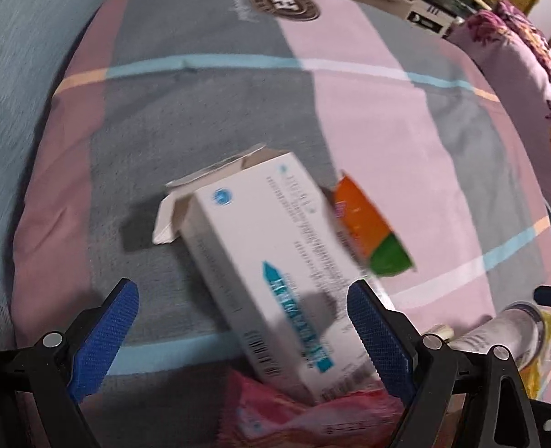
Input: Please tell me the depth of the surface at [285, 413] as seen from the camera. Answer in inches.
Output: 4.1 inches.
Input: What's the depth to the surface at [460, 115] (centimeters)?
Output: 25.7 centimeters.
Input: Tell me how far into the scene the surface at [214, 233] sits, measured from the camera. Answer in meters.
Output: 0.127 meters.
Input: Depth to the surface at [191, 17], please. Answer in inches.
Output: 8.1 inches.
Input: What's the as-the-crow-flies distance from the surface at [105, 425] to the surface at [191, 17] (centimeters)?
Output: 32.3 centimeters.
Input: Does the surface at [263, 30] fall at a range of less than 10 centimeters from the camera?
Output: No.
